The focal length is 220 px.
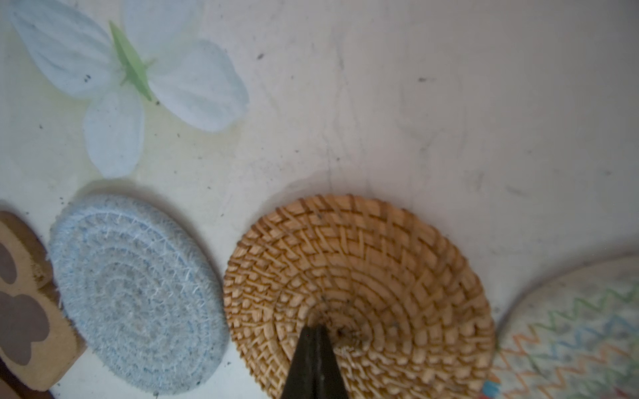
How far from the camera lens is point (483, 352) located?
80mm

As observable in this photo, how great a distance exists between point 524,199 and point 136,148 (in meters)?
0.153

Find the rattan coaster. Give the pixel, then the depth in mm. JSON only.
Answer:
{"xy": [359, 269], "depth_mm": 83}

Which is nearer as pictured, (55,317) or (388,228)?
(388,228)

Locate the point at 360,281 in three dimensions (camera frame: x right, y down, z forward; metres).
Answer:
(0.018, 0.025, 0.084)

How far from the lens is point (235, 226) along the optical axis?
9.9 cm

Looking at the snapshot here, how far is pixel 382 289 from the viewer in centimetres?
8.1

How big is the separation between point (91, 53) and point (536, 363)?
0.690 ft

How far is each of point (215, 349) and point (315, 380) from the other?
0.070 m

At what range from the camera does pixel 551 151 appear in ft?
0.223

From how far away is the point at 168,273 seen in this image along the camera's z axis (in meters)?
0.107

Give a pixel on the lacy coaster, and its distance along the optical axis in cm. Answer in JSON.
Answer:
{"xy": [570, 328], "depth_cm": 7.5}

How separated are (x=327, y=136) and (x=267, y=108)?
0.99 inches

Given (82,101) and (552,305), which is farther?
(82,101)

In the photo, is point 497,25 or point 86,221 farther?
point 86,221

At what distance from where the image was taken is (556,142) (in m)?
0.067

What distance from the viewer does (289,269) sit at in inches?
3.57

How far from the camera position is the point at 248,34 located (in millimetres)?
80

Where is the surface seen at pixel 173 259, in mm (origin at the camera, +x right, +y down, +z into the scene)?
(-65, 21, 104)
